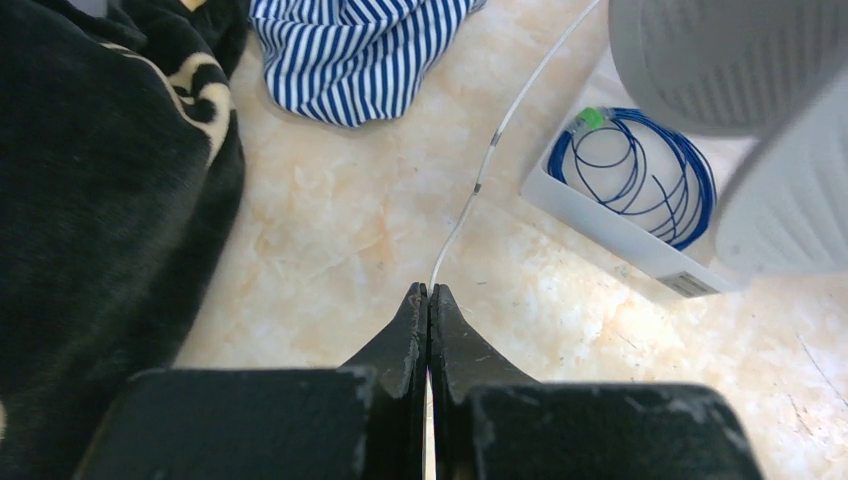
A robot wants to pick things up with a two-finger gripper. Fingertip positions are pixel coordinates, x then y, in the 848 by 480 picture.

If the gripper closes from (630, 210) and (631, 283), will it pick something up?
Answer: Yes

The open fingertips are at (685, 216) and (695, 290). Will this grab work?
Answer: No

